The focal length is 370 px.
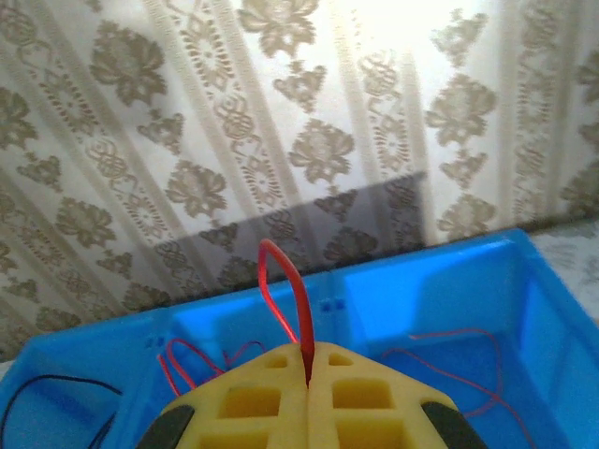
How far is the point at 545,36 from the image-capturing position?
318mm

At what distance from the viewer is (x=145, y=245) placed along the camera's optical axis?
0.438m

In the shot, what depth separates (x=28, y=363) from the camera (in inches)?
13.24

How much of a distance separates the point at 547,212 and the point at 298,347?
1.495ft

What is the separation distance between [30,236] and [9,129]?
135 mm

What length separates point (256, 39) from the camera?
1.024 feet

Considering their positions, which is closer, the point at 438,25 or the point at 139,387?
the point at 139,387

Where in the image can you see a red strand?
(302,305)

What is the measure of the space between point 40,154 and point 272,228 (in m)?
0.251

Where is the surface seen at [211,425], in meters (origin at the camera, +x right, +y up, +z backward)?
(-0.014, -0.032, -0.058)

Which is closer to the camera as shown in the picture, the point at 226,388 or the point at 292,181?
the point at 226,388

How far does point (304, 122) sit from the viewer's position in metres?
0.357

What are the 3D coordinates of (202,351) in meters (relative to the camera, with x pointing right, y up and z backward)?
(-0.093, -0.119, -0.341)

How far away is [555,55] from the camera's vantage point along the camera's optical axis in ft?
1.074

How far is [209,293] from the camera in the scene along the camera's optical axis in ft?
1.603

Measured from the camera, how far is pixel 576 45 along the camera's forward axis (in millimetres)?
323

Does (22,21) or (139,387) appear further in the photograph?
(22,21)

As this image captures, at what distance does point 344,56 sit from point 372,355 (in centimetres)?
28.0
